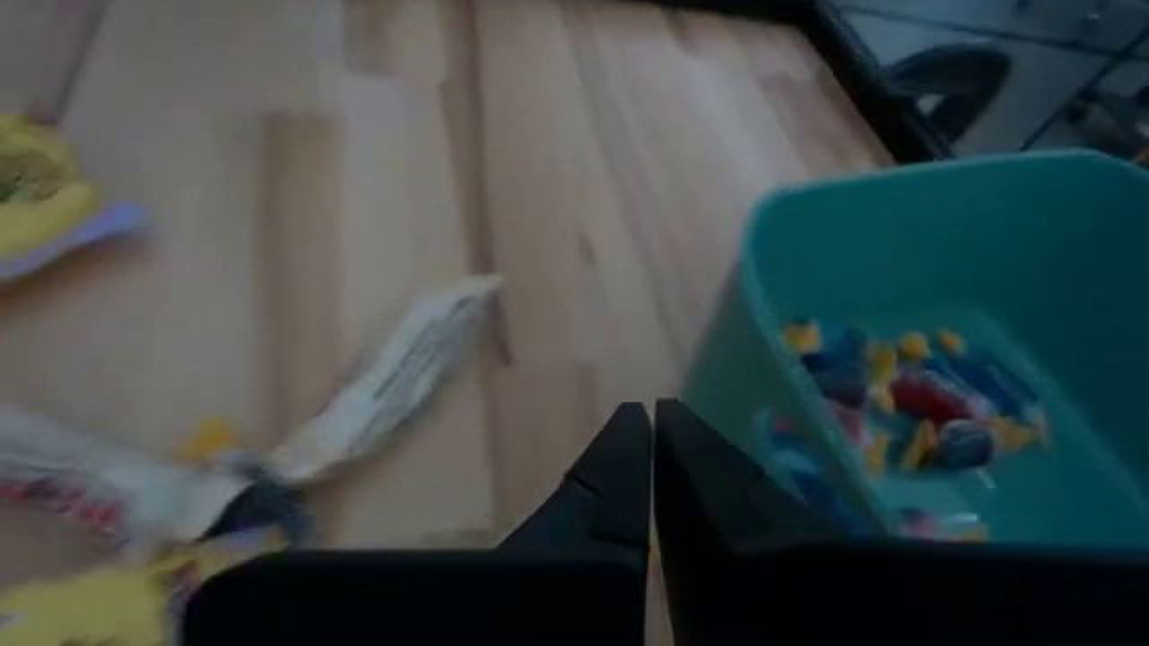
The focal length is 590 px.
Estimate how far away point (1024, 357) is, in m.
0.250
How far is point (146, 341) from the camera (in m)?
0.167
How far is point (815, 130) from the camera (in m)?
0.329
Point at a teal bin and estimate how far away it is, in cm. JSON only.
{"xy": [988, 248], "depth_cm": 23.9}
